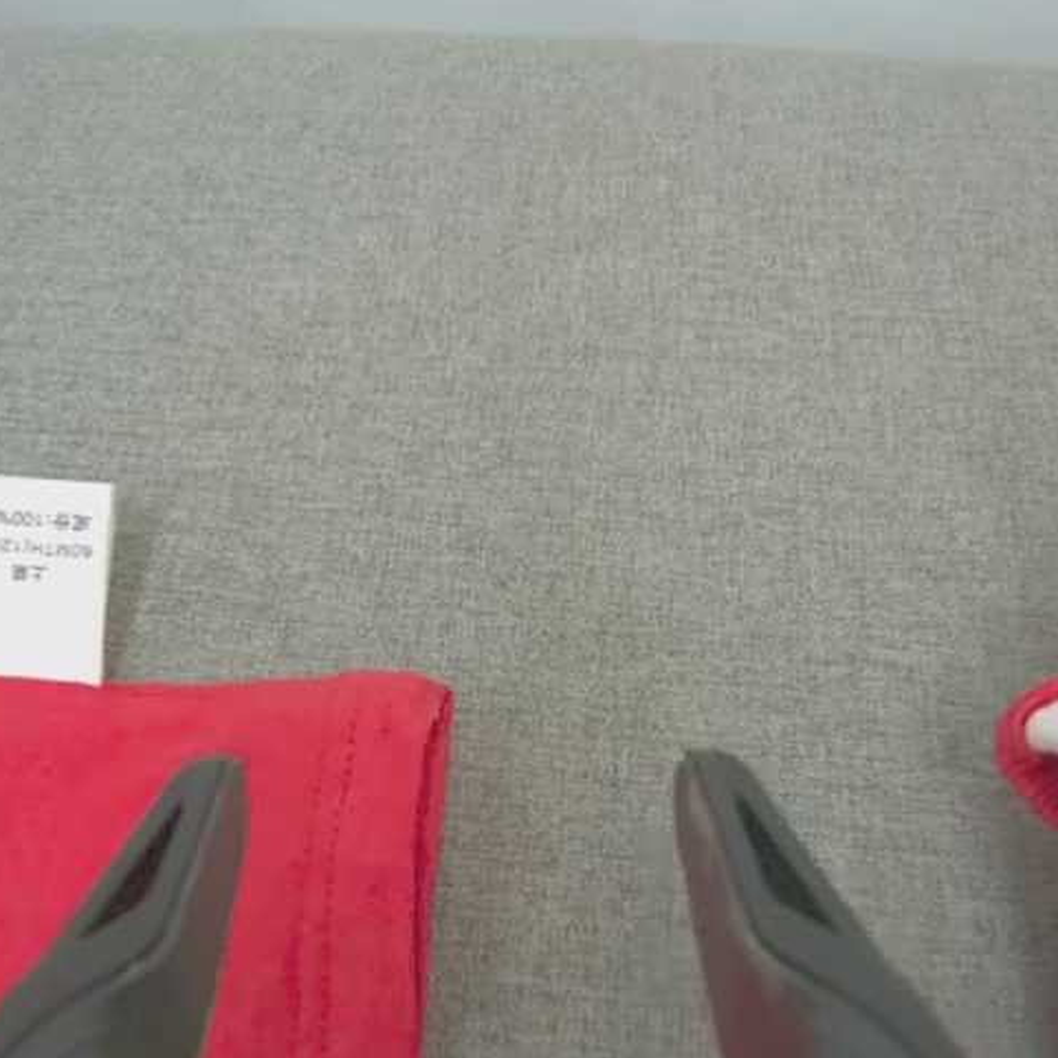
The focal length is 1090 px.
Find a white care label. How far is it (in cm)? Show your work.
Location: (31, 526)
Edge pixels: (19, 676), (32, 478)
Size in the image = sqrt((32 - 19)^2 + (676 - 478)^2) = 198 px
True size ≈ 3.1 cm
Depth = focal length * true size / size in the image = 1090 * 3.1 / 198 = 17.1 cm
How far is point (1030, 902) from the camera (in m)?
0.163
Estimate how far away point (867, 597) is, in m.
0.185
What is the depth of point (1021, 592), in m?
0.185
